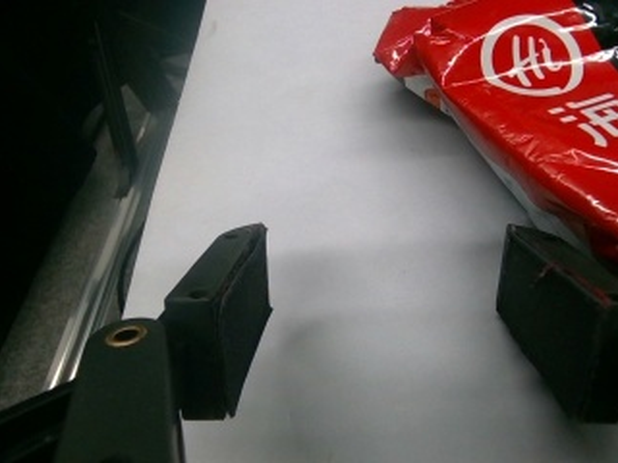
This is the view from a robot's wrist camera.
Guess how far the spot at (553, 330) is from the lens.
71 mm

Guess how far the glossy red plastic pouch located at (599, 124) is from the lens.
90 mm

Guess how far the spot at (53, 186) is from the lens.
1075 mm

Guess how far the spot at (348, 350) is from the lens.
112 mm

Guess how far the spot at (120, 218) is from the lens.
1099 mm

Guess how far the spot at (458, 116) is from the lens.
109 mm

